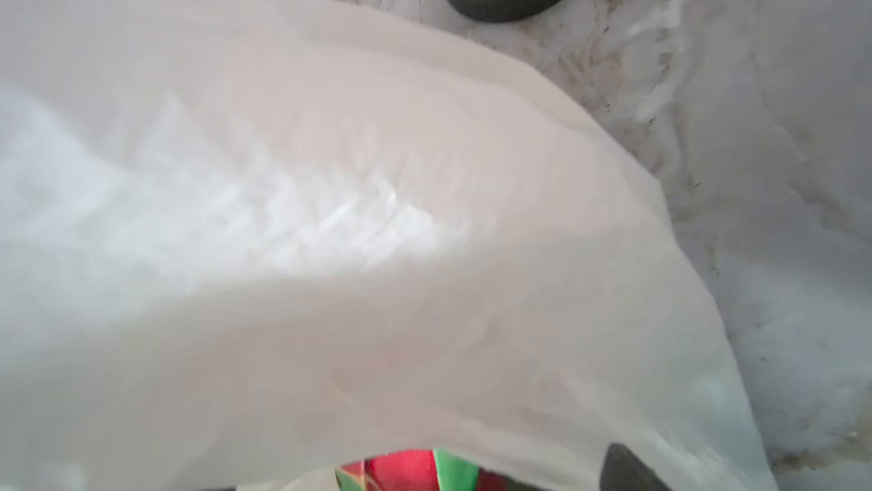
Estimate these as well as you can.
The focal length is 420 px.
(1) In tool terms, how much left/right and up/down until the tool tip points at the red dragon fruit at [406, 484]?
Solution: left by 0 cm / down by 7 cm
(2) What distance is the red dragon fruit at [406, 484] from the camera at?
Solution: around 17 cm
